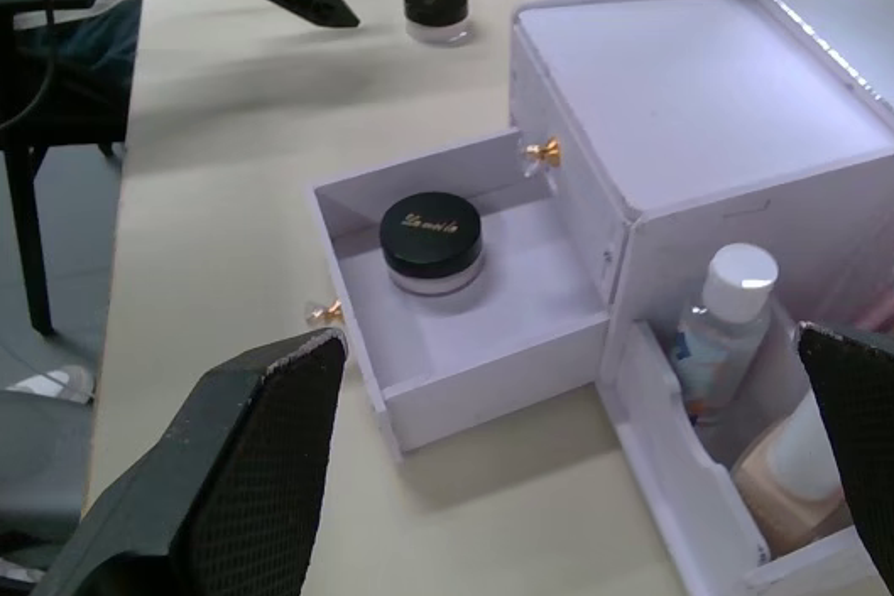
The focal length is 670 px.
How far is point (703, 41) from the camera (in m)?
0.321
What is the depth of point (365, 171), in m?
0.348
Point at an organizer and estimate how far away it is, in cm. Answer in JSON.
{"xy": [710, 127], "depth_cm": 27.4}
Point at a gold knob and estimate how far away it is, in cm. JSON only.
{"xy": [550, 152], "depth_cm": 30.5}
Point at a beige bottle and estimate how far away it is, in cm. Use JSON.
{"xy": [786, 476], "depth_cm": 21.7}
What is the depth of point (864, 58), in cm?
30.0
